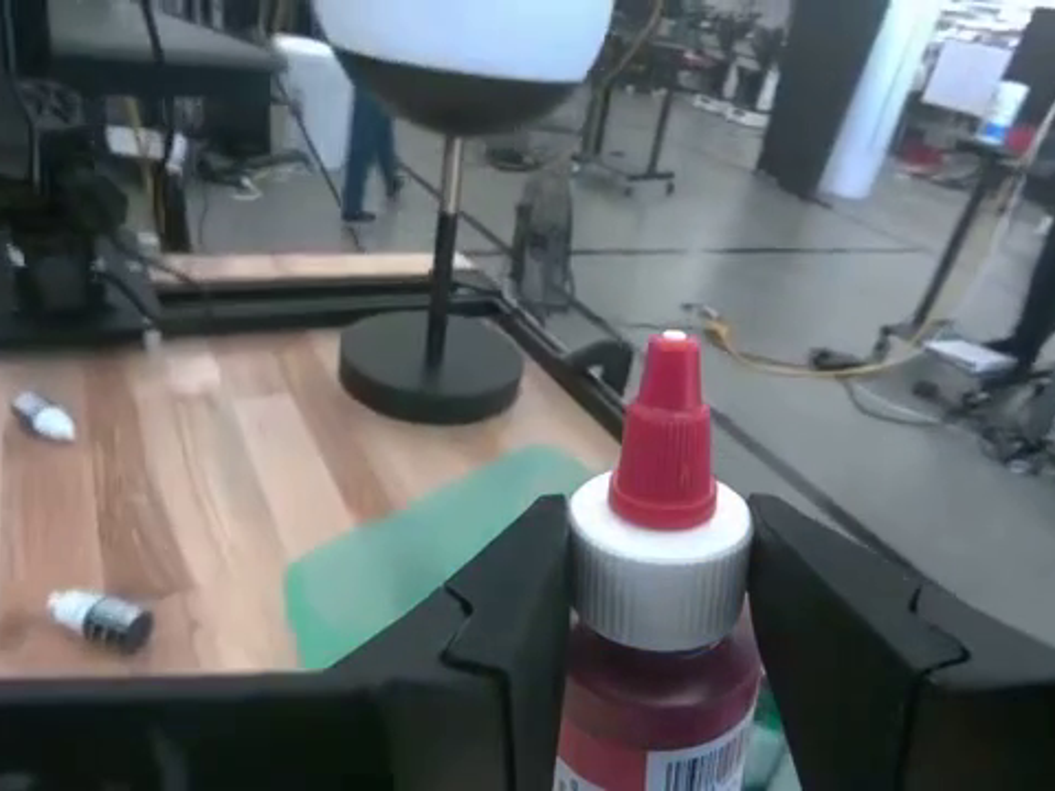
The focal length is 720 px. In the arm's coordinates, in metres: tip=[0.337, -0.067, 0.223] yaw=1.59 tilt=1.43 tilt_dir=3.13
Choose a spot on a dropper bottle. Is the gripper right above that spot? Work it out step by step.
Dropper bottle: at (662, 651)
Where the gripper would land: below the picture
Gap right in the picture ~ 0.001 m
Gap up in the picture ~ -0.019 m (measured in the arm's xy plane; from this camera angle, the point appears above the landing spot)
Picture right, in the arm's axes = (cos(yaw), sin(yaw)) = (cos(1.59), sin(1.59)) = (-0.019, 1.000)
Picture up, in the arm's axes = (-sin(yaw), cos(yaw)) = (-1.000, -0.019)
Move = gap right * picture right + gap up * picture up = 0.001 * (-0.019, 1.000) + (-0.019) * (-1.000, -0.019) = (0.019, 0.001) m
New position = tip + move = (0.337, -0.067) + (0.019, 0.001) = (0.356, -0.066) m
Length of the move = sqrt(0.019**2 + 0.001**2) = 0.019 m
Lined up (within 0.02 m)? 0.019 < 0.02, so yes
